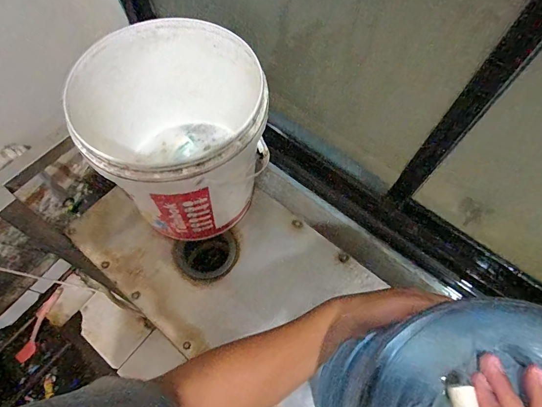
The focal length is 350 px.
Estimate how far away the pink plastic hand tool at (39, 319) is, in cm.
142.1
